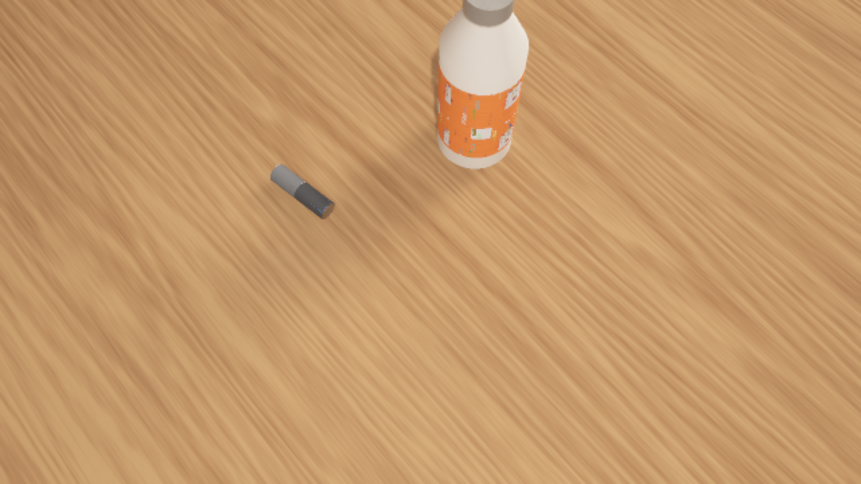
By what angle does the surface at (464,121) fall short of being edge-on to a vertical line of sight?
0°
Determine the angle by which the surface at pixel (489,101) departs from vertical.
0°
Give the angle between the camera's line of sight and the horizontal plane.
65°
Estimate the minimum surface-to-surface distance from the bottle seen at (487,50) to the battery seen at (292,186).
9.0 cm
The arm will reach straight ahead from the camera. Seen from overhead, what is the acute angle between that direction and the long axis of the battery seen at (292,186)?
51°
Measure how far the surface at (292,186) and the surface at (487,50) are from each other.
17.3 cm
